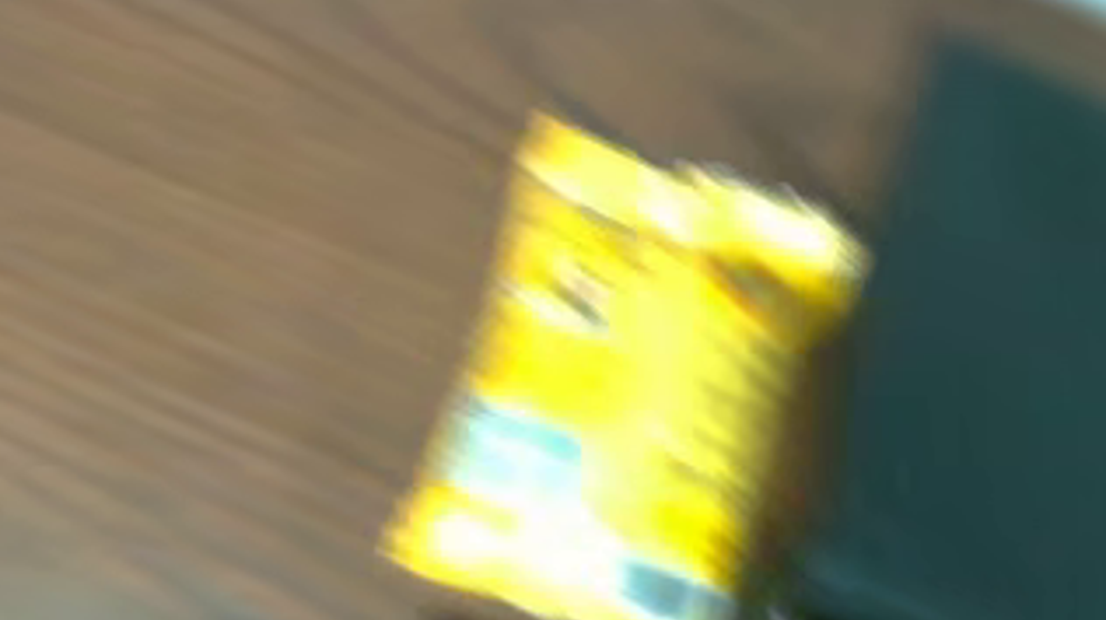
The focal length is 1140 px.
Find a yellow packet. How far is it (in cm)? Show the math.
Position in the image: (677, 278)
Edges: (550, 617), (704, 173)
Apparent span = √((704 - 550)² + (617 - 173)²) = 470 px
Actual span ≈ 16.8 cm
Depth = focal length × actual span / apparent span = 1140 × 16.8 / 470 = 40.7 cm
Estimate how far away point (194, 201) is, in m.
0.415
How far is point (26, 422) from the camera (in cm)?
39.3
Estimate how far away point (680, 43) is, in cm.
44.9
